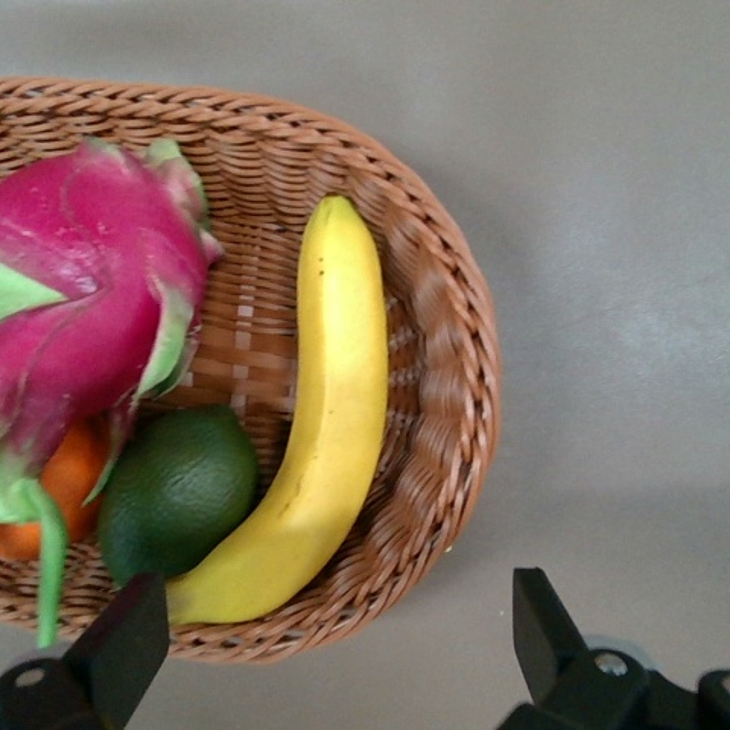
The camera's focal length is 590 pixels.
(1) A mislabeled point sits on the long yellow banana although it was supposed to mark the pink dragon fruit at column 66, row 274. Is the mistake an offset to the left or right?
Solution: right
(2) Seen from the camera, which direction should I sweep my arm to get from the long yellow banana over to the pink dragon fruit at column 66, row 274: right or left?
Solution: left
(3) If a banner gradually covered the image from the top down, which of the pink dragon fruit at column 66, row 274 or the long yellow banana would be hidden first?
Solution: the pink dragon fruit
